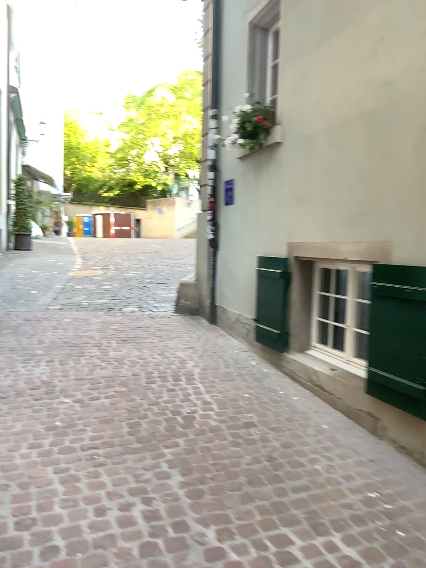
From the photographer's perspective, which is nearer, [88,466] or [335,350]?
[88,466]

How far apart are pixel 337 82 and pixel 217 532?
3.04 metres

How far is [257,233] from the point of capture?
487cm

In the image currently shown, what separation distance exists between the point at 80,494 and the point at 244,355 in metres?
2.61

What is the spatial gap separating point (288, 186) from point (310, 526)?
2862 millimetres

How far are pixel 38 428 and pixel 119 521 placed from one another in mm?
1117

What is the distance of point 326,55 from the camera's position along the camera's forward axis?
3.60 meters

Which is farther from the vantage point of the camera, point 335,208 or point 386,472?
point 335,208

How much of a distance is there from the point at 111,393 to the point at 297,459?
1.54 meters

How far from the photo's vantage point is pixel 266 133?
4426 mm

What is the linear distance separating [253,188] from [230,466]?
310 centimetres

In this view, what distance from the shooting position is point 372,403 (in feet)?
10.2

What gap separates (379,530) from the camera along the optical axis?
6.82 ft

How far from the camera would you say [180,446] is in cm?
278

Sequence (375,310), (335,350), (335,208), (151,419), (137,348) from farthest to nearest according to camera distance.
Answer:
1. (137,348)
2. (335,350)
3. (335,208)
4. (151,419)
5. (375,310)

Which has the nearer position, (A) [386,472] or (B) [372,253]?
(A) [386,472]

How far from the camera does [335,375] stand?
140 inches

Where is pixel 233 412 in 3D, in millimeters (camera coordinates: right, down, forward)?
(144, 931, 3268)

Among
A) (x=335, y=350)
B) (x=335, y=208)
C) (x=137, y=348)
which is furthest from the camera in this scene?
(x=137, y=348)

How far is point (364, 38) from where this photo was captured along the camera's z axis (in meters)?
3.17

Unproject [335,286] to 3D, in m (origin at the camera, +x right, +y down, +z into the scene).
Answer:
(1.06, 0.07, 4.07)

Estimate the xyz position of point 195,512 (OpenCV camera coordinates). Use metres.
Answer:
(-0.08, 1.07, 2.16)

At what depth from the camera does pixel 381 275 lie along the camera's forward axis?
9.44ft
